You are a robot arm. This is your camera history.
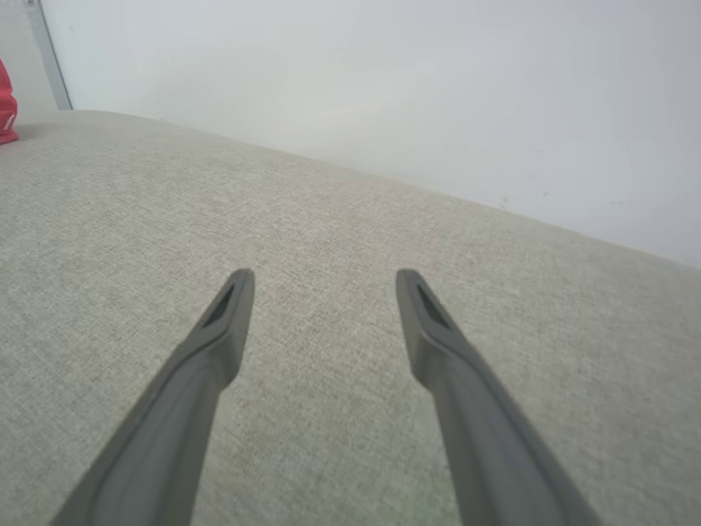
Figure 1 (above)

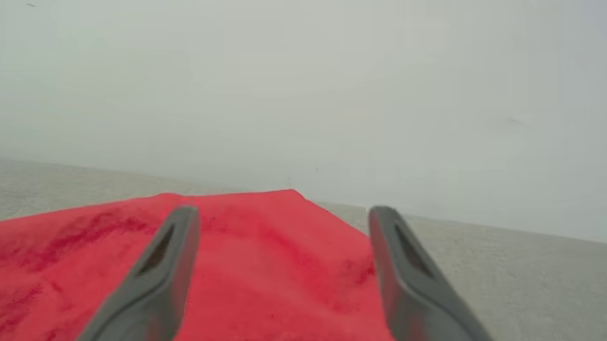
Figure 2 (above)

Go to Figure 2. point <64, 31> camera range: 57.8 cm
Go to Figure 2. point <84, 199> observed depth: 39.6 cm
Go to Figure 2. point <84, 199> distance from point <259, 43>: 28.5 cm
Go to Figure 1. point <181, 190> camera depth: 25.8 cm
